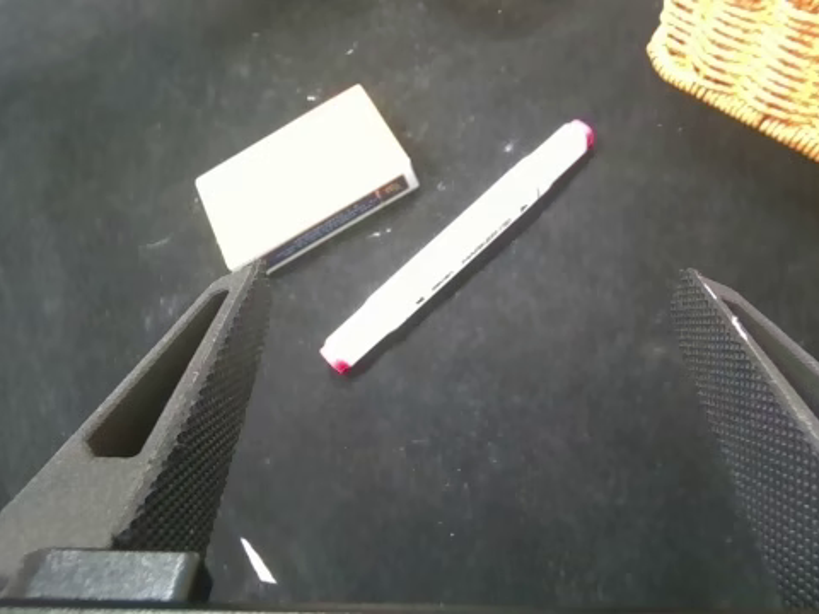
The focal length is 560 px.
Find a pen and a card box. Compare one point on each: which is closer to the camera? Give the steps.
Pen: pixel (459, 248), depth ≈ 23.2 cm
Card box: pixel (306, 179), depth ≈ 25.9 cm
Depths: 23.2 < 25.9
Closer: pen
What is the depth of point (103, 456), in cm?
8.2
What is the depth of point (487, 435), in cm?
21.0
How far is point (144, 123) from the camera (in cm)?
32.9
